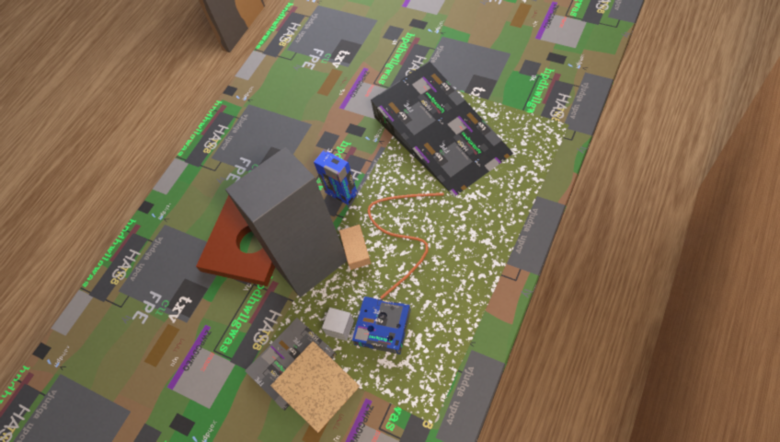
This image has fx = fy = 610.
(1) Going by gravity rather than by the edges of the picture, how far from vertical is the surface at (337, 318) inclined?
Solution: roughly 90 degrees
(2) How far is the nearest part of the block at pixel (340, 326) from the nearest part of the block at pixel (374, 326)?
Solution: roughly 0.4 inches
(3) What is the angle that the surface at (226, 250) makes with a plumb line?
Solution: roughly 90 degrees
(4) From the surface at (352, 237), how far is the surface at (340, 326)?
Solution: roughly 5.7 inches
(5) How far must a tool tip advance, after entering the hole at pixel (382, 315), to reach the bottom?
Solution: roughly 0.5 inches
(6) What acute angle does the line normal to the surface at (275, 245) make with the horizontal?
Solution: roughly 0 degrees
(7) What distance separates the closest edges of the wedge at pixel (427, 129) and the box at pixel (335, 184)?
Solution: roughly 4.4 inches
